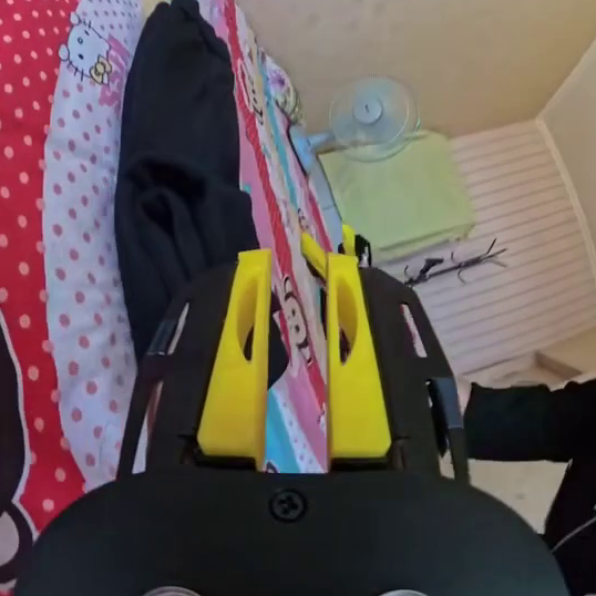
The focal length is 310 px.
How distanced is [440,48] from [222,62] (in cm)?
155.9

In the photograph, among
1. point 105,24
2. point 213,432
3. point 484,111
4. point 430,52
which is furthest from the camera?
point 484,111

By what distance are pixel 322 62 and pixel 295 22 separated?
0.293 meters

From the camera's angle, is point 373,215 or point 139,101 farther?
point 373,215

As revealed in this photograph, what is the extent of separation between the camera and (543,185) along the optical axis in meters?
2.179

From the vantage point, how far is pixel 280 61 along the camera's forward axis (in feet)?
3.843

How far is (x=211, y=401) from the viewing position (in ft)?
0.241

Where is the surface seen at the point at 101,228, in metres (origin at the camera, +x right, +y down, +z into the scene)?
(-0.169, -0.056, 0.233)

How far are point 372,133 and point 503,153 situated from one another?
5.813 ft

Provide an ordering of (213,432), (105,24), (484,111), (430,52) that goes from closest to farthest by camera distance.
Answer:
(213,432) → (105,24) → (430,52) → (484,111)

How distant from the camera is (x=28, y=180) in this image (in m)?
0.162

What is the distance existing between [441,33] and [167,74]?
1.627m

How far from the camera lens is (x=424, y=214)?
2117 mm

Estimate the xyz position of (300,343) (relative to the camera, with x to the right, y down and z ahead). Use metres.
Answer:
(0.006, 0.108, 0.732)

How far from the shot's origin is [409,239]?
215.4 cm

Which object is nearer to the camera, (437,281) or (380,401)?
(380,401)

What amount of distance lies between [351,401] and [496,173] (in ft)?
9.729

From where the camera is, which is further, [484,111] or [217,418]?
[484,111]

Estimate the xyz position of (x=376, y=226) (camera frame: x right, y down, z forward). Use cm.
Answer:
(56.5, -50.9, 217.0)

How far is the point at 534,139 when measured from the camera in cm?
213.7

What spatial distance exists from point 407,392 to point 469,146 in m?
2.924

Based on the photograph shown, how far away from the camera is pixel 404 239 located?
2.158 m

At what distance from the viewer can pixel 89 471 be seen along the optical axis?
17.0cm
